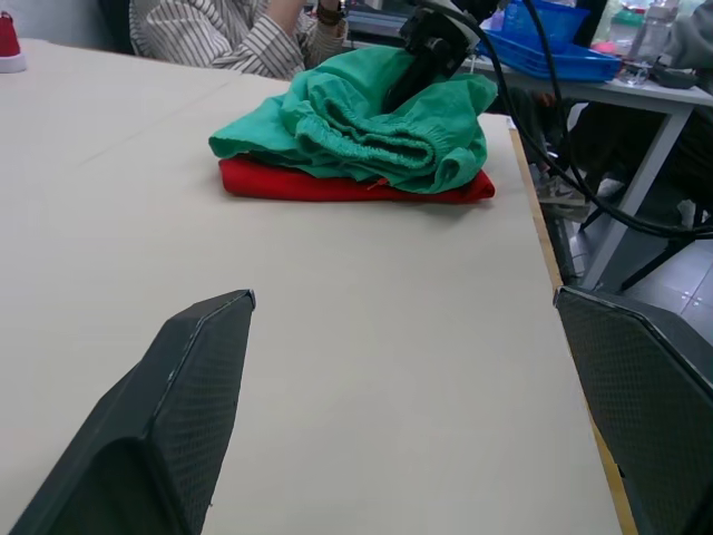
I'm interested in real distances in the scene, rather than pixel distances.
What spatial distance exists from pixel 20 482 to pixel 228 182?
238mm

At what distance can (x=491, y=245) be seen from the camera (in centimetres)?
32.5

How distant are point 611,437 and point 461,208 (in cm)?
30.0

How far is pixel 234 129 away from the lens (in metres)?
0.36

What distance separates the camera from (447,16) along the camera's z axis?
0.38 metres

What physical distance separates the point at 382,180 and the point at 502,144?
22.8 centimetres

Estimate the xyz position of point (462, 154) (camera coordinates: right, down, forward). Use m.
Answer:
(0.083, -0.087, 0.344)

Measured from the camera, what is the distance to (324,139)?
0.35 m

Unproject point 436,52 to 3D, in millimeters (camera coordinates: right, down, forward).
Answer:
(71, -190, 390)

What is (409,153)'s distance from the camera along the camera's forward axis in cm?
35.4

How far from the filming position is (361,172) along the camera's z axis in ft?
1.19

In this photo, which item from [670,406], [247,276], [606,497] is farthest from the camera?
[247,276]

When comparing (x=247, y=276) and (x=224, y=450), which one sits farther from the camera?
(x=247, y=276)

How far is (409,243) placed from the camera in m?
0.31

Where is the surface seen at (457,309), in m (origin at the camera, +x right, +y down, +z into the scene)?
(0.060, 0.026, 0.261)

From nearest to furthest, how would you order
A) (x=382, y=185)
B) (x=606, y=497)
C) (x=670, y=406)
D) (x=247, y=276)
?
(x=670, y=406), (x=606, y=497), (x=247, y=276), (x=382, y=185)

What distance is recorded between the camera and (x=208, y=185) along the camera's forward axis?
0.36 meters

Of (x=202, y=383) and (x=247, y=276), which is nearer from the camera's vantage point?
(x=202, y=383)

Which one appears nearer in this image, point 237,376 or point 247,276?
point 237,376

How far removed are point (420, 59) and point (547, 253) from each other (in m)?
0.21

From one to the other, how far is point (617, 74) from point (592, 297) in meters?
1.14

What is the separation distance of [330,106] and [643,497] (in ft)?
1.15

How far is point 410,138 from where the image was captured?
35.4 centimetres
